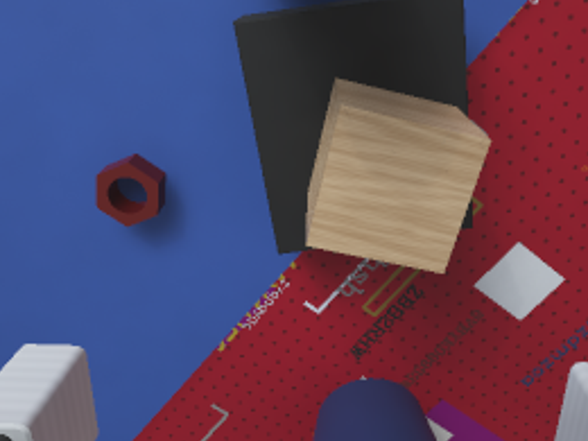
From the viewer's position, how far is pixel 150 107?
0.812ft

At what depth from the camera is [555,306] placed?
282 mm

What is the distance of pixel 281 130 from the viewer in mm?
215

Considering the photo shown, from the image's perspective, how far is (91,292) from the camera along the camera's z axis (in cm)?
28.5

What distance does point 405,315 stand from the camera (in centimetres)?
28.7

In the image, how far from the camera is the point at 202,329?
29.1 cm

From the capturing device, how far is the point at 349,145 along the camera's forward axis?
0.555ft
